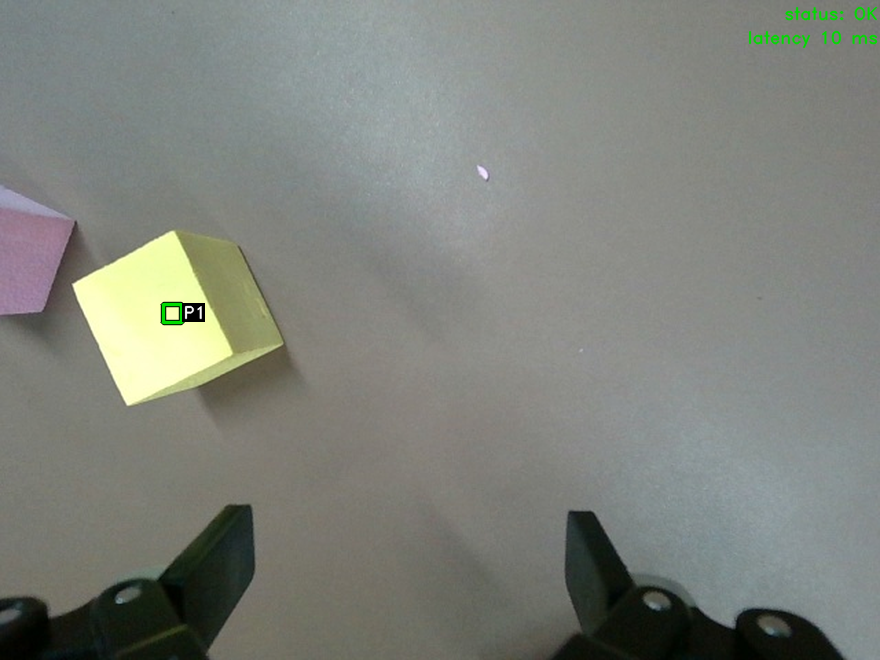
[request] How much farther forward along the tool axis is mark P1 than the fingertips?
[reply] 0.084m.
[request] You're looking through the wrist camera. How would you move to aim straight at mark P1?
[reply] 0.114m left and 0.065m up, then it's aligned.
